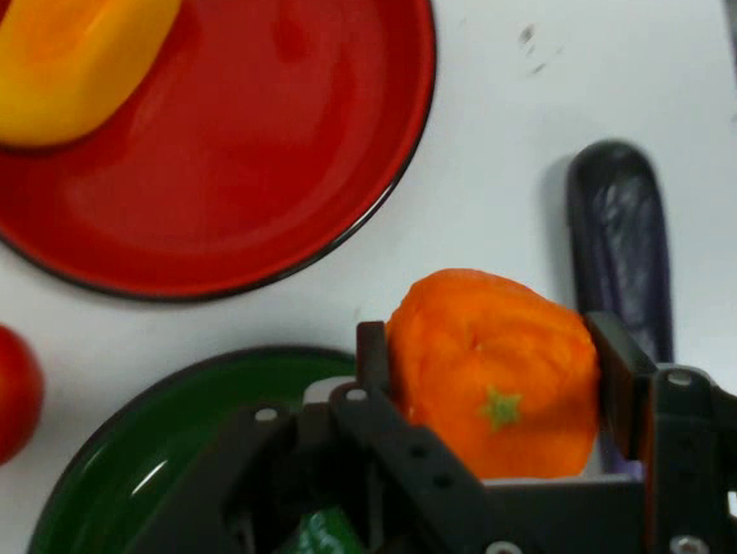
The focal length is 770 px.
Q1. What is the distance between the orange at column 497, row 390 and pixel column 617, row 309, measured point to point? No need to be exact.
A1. 0.20 m.

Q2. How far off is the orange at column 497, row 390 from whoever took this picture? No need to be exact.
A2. 0.17 m.

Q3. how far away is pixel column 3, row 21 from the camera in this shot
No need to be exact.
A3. 0.36 m.

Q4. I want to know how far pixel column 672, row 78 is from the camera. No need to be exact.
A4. 0.41 m.

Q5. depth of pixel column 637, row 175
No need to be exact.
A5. 0.36 m.

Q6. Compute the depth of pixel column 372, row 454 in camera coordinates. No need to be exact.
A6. 0.12 m.

